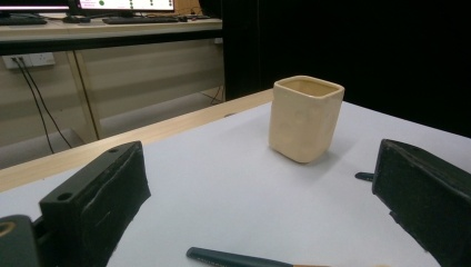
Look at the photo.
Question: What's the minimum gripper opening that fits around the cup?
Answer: 97 mm.

